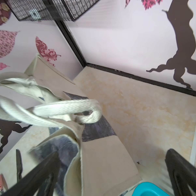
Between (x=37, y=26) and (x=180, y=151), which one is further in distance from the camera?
(x=37, y=26)

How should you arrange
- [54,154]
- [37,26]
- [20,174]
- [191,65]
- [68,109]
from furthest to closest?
[37,26] → [20,174] → [191,65] → [68,109] → [54,154]

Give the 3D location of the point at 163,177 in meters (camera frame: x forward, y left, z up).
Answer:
(0.293, -0.182, -0.206)

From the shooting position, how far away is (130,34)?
0.415 meters

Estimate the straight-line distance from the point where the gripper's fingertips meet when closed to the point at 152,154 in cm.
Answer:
30.8

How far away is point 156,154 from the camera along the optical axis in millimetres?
326

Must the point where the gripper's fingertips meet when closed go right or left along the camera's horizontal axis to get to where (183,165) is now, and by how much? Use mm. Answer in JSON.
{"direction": "right", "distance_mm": 45}

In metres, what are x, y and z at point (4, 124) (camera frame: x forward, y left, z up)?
(0.611, 0.449, -0.119)

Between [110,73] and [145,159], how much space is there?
0.422 metres

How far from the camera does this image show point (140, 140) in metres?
0.367

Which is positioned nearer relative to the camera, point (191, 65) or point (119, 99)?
point (191, 65)

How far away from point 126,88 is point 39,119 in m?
0.412

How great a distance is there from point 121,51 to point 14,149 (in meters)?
0.668

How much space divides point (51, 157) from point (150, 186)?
0.230 metres

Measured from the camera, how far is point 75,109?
151 millimetres

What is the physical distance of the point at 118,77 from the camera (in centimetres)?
57.3

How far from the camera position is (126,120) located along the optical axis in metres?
0.426

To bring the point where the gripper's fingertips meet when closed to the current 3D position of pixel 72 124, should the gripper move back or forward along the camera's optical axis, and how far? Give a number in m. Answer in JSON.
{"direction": "forward", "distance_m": 0.076}

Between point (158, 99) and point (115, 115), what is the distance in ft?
0.610

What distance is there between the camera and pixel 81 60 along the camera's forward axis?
0.766m

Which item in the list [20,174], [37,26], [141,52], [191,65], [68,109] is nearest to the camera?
[68,109]

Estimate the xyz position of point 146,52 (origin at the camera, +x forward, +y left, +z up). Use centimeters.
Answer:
(42.4, -20.3, 17.7)

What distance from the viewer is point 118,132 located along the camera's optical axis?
16.37 inches

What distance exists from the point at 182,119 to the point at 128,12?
1.283 ft

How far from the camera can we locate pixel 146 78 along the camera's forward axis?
1.659ft

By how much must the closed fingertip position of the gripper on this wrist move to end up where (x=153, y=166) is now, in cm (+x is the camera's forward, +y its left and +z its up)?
(21.9, -15.4, -14.3)

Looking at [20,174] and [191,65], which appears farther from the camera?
[20,174]
